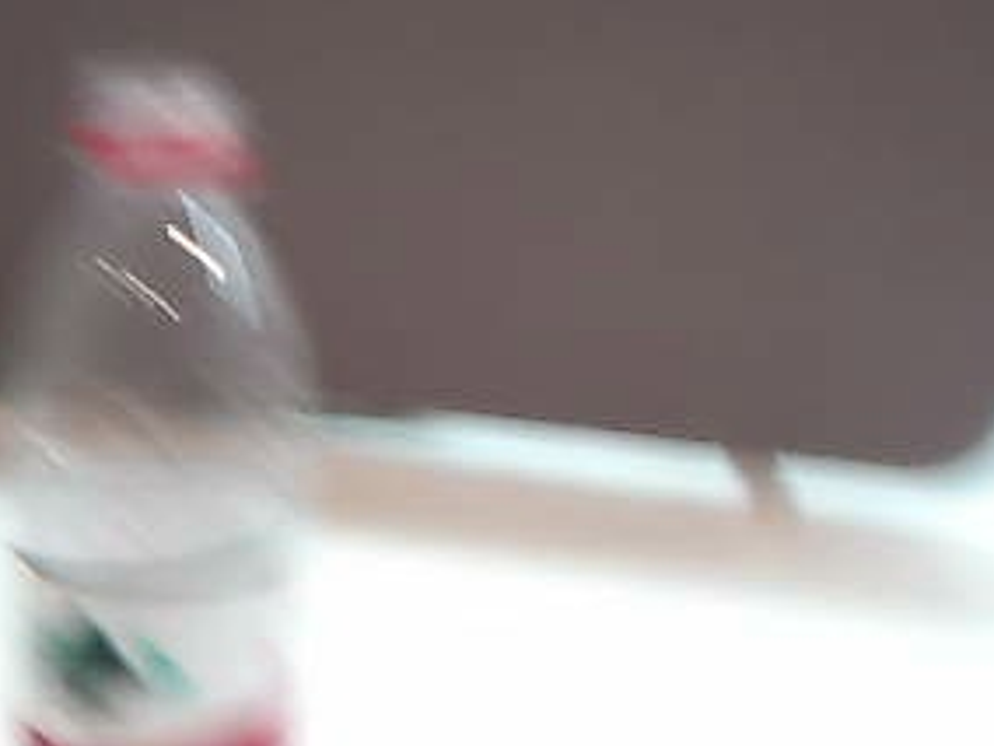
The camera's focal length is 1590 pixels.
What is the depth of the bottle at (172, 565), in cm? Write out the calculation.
Physical span ≈ 5.4 cm
Opposite edges: (22, 565), (288, 565)
Span in the image = 288 − 22 = 266 px
Depth = focal length × physical span ÷ span in the image = 1590 × 5.4 ÷ 266 = 32.3 cm
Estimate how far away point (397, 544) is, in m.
0.658
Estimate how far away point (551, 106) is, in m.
0.672
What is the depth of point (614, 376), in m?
0.710
